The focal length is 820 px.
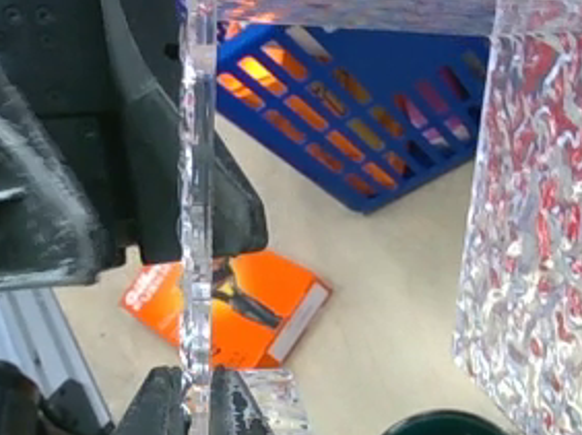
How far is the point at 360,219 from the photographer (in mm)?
607

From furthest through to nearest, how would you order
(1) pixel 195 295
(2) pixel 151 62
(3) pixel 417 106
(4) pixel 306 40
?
(3) pixel 417 106, (4) pixel 306 40, (2) pixel 151 62, (1) pixel 195 295

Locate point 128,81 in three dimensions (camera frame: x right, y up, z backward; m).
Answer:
(-0.049, 0.041, -0.245)

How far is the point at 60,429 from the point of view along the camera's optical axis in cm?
58.4

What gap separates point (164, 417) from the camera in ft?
0.359

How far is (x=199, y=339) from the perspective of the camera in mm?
122

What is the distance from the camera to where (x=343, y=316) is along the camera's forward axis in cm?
56.5

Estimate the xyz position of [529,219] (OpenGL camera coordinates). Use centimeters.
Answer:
(5.5, -0.1, -19.5)

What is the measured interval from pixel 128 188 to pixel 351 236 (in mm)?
363

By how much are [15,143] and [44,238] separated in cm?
2.4

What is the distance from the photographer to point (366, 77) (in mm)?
495

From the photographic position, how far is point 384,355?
52.8 centimetres

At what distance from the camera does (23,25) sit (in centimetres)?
24.6

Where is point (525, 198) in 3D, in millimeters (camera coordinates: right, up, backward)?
(54, 4, -197)

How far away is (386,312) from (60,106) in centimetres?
34.1

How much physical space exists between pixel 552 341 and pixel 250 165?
0.542m

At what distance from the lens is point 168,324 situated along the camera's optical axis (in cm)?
62.8

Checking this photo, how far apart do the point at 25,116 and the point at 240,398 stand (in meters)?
0.112

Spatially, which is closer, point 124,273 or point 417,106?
point 417,106

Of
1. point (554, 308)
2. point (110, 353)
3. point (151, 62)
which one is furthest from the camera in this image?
point (110, 353)

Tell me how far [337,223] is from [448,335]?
0.141 m

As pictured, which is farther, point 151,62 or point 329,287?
point 329,287
